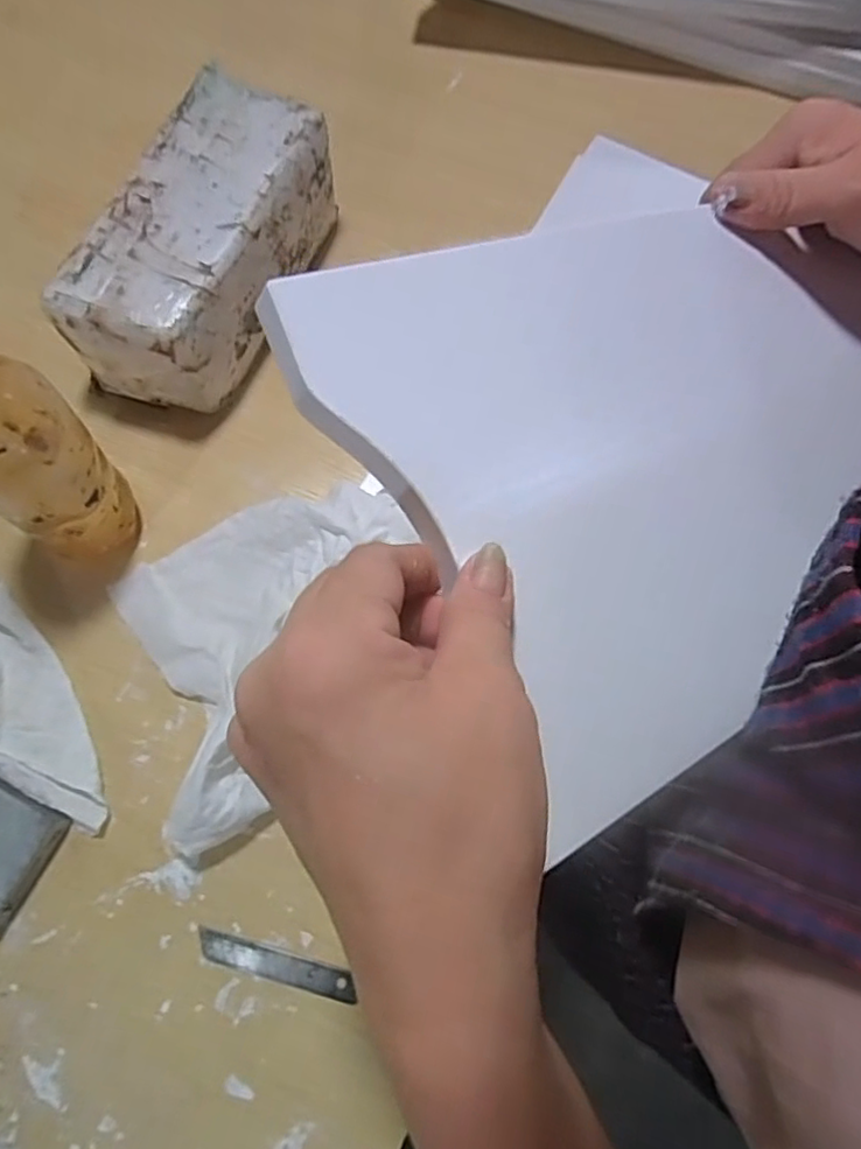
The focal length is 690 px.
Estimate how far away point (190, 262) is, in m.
0.442
